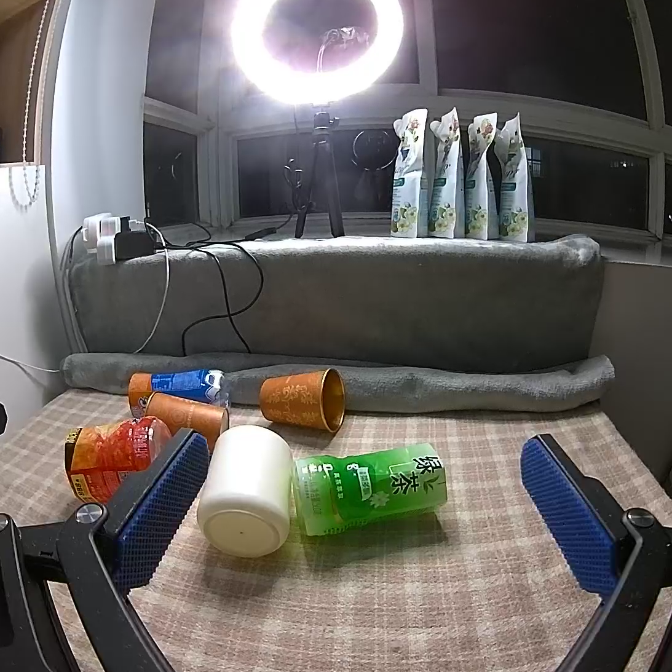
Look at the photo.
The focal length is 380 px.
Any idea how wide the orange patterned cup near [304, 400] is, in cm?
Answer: 6.3 centimetres
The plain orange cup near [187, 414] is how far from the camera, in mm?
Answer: 357 millimetres
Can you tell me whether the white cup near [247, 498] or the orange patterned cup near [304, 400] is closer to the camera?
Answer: The white cup
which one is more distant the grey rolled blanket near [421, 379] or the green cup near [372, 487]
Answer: The grey rolled blanket
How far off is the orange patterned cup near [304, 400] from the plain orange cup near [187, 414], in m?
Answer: 0.127 metres
